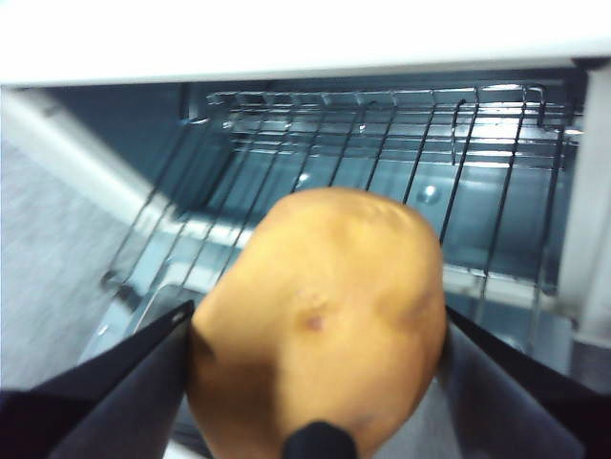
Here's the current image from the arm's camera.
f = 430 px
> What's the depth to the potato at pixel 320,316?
3.7 in
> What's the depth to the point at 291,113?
13.6 in
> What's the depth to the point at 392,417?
3.6 in
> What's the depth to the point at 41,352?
15.0 in
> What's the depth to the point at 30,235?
19.0 in
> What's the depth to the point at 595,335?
8.3 in
